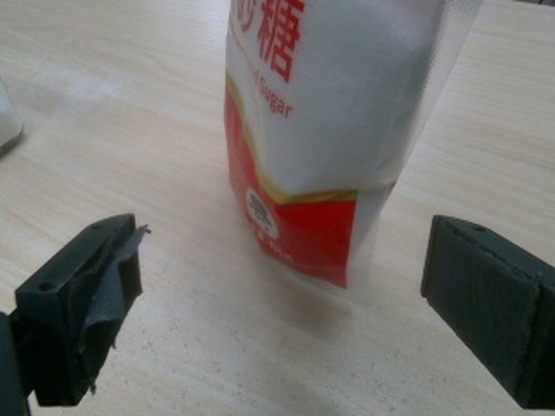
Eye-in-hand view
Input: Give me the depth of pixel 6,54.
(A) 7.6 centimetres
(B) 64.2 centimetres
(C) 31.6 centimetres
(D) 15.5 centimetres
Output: (C)
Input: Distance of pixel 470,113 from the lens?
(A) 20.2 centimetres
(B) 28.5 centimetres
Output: (B)
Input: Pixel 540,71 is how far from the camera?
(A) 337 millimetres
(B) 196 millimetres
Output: (A)
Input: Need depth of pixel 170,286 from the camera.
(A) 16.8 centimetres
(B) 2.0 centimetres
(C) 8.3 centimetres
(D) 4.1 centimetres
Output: (A)
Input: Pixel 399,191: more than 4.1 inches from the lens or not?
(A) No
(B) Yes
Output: (B)
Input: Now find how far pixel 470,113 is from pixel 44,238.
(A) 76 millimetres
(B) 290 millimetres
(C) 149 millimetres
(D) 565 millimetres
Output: (B)
